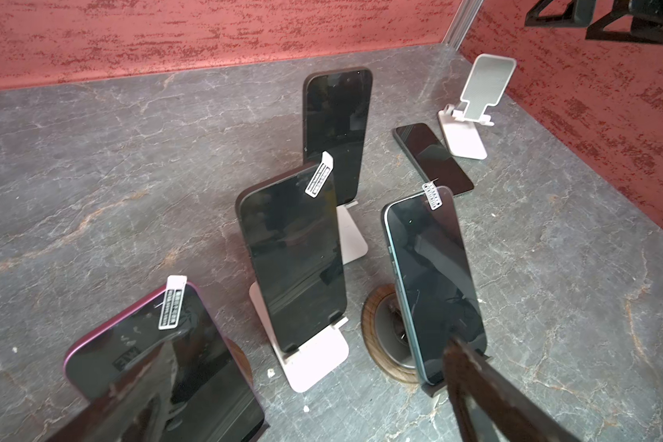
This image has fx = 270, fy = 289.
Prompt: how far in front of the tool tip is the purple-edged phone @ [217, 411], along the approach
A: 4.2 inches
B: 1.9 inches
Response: B

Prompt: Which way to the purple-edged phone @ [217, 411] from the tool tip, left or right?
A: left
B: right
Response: A

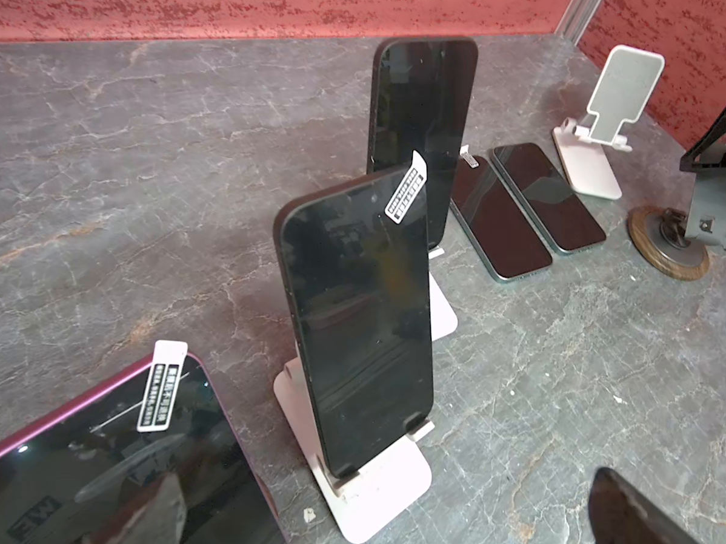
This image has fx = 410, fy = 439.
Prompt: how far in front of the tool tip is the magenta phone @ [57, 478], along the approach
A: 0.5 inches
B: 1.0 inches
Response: B

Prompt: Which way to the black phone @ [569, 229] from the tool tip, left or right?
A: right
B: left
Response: A

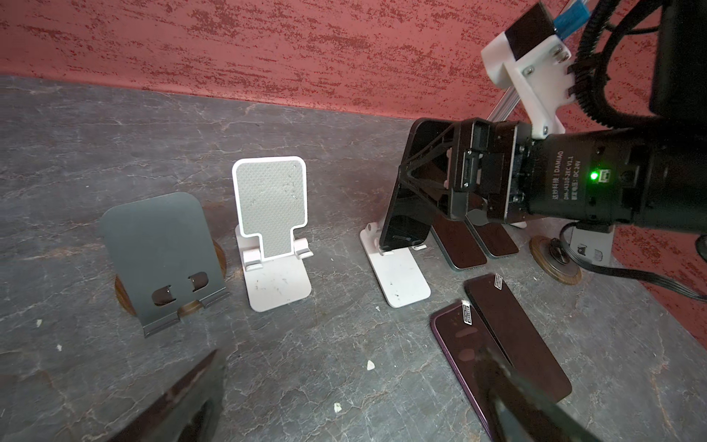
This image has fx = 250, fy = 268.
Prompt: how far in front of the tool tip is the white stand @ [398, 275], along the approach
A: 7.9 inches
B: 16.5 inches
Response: A

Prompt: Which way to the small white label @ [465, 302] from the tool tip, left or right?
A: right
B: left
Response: A

